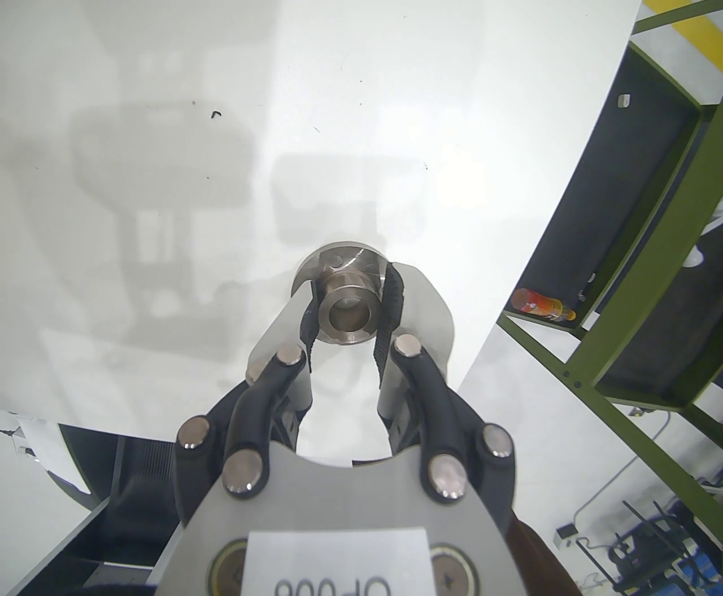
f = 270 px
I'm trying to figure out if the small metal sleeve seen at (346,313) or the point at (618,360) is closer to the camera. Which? small metal sleeve seen at (346,313)
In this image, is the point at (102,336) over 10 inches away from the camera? no
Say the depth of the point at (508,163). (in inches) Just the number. 4.9
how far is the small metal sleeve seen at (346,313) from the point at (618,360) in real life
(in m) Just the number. 0.566
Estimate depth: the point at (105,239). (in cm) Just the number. 12.1
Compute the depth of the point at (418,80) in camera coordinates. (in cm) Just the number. 10.7
